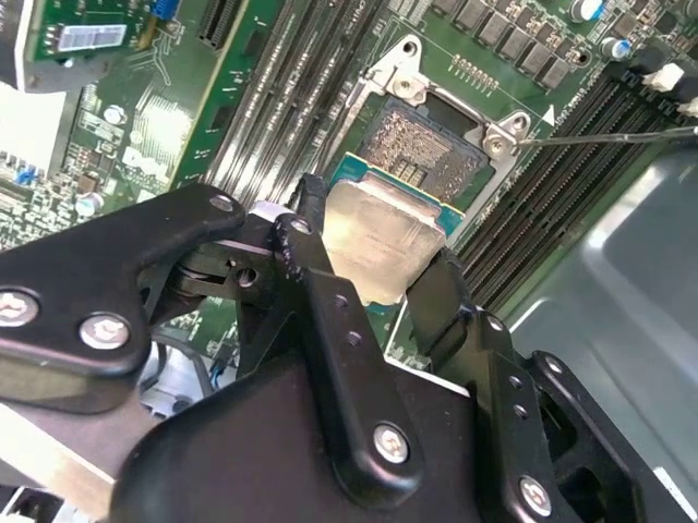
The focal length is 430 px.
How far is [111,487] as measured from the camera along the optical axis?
0.171 feet

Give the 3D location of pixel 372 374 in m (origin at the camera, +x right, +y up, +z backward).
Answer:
(0.004, -0.019, -0.072)

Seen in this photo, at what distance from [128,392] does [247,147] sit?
140 mm

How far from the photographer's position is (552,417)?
0.341 feet

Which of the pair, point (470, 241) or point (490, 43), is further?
point (470, 241)

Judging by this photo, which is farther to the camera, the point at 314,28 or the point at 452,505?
the point at 314,28

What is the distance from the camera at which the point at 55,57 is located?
4.44 inches

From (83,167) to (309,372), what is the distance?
172 mm

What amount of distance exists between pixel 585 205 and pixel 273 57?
151mm

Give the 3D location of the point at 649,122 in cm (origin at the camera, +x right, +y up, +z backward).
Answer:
(12.6, 5.7, -17.8)

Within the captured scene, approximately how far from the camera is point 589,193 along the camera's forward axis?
19.6 centimetres

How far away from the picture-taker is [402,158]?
0.185 meters

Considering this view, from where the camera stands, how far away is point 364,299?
15.8 centimetres

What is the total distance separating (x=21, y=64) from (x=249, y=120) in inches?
3.22

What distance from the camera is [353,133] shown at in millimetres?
182

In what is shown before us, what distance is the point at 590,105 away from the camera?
6.87 inches

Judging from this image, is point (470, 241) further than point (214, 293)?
Yes

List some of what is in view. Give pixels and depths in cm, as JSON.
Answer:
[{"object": "open socket", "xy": [420, 147], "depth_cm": 18.3}, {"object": "cpu", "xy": [382, 233], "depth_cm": 14.2}]
